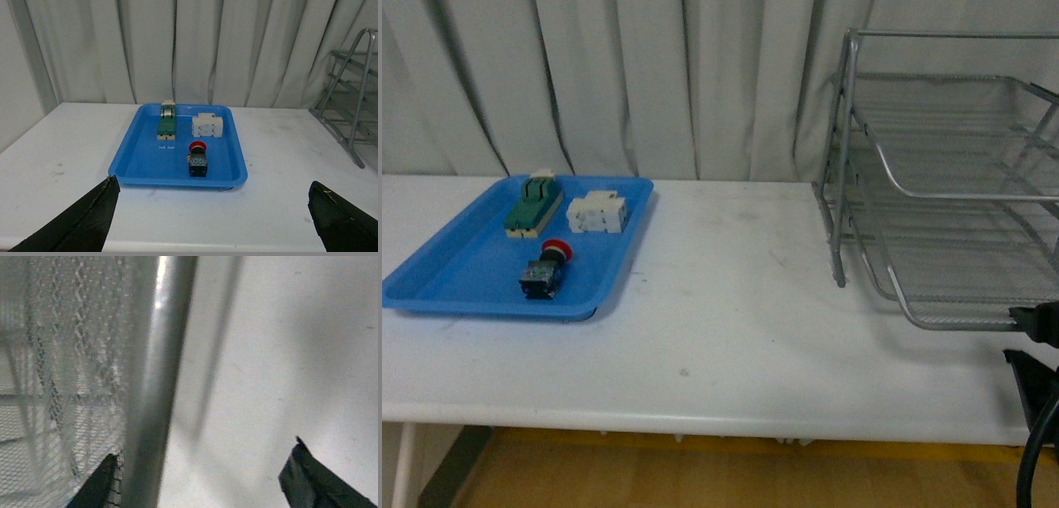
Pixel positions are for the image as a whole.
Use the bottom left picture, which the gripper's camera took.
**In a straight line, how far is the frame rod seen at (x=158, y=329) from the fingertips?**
About 42 millimetres from the frame rod seen at (x=158, y=329).

